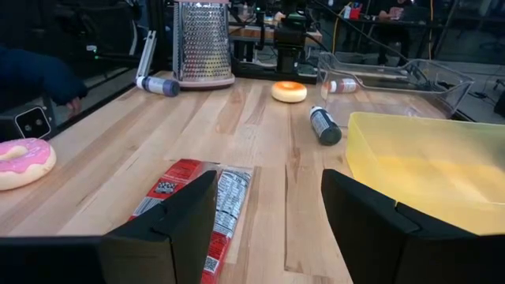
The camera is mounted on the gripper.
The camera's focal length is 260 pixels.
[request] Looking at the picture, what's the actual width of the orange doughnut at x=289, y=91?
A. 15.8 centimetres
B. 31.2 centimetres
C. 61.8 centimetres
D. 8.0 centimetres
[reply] D. 8.0 centimetres
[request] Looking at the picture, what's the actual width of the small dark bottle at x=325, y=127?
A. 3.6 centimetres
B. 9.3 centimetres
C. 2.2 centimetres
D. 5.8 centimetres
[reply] A. 3.6 centimetres
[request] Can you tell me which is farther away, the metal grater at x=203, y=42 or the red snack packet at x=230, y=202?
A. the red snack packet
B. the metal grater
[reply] B. the metal grater
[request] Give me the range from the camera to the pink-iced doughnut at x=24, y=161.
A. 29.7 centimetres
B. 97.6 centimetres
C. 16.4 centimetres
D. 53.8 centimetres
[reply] A. 29.7 centimetres
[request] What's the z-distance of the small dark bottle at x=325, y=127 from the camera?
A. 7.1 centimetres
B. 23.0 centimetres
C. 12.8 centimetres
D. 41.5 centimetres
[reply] D. 41.5 centimetres
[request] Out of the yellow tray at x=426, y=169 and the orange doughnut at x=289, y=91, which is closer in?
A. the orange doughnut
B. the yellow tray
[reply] B. the yellow tray
